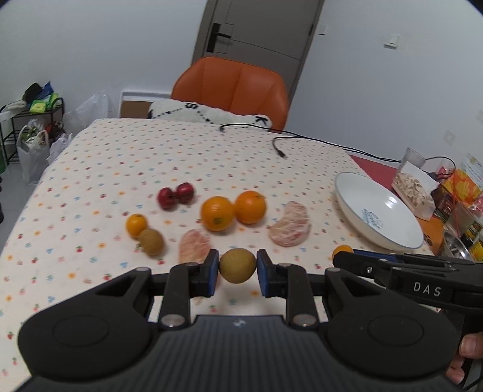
**Question:** If depth is the z coordinate along the optical axis, pointing away from the lens, is the depth of the peeled pomelo segment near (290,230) lower than that of the yellow-brown round fruit near (237,263)?
**Answer:** No

**Question:** Does the white plate near (373,208) appear somewhere other than right of the photo's centre?
**Answer:** No

**Question:** If the white plate near (373,208) slid sideways at a constant speed, which way, left or right, would get it out of the photo later?
**Answer:** Left

